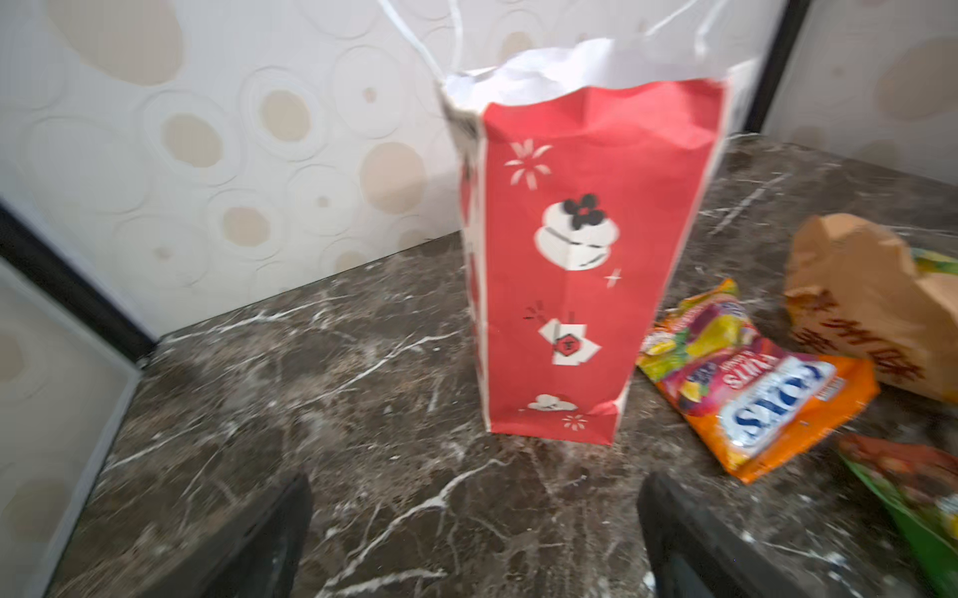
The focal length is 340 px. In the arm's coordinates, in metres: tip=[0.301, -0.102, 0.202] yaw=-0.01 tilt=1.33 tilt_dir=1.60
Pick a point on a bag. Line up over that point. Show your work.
Bag: at (580, 259)
Where the gripper would land: below the image
Gap right in the image ~ 0.058 m
Gap up in the image ~ 0.110 m
Image right, in the arm's axes = (cos(yaw), sin(yaw)) = (cos(-0.01), sin(-0.01)) = (1.000, -0.010)
Image up, in the arm's axes = (-sin(yaw), cos(yaw)) = (0.010, 1.000)
Move = gap right * image right + gap up * image up = 0.058 * (1.000, -0.010) + 0.110 * (0.010, 1.000) = (0.059, 0.109) m
Goal = tip + move = (0.301, -0.102) + (0.059, 0.109) = (0.360, 0.007) m
Distance to move = sqrt(0.059**2 + 0.109**2) = 0.124 m
Already lined up (within 0.02 m)? 0.124 >= 0.02, so no
